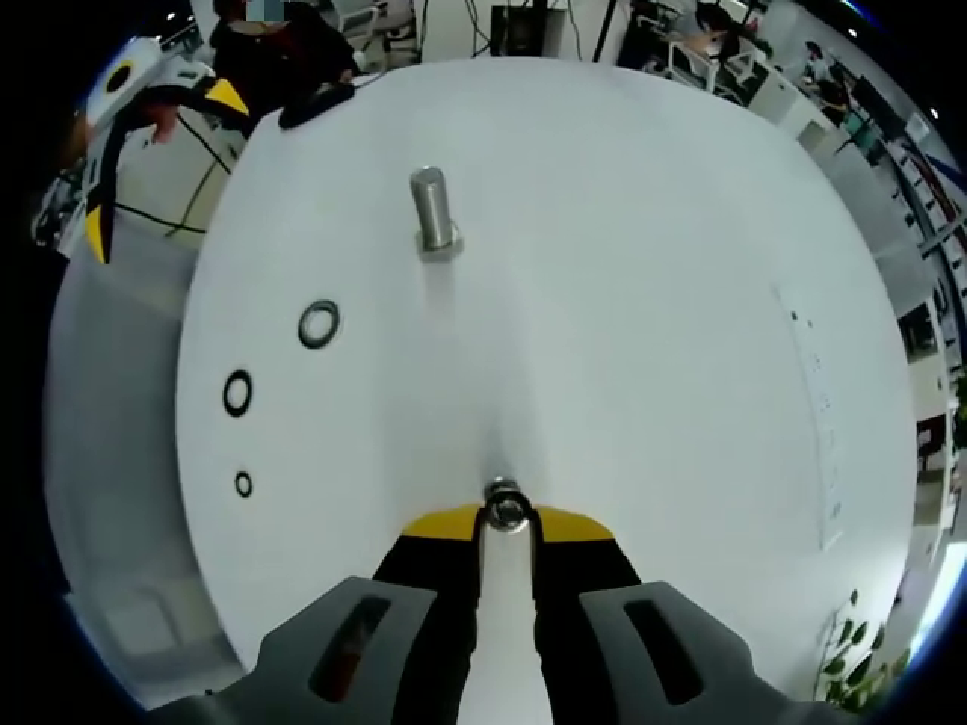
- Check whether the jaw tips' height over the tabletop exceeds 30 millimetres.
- Yes.
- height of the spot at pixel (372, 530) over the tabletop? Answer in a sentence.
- It's 0 millimetres up.
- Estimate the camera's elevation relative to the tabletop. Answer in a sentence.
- It's 182 millimetres up.
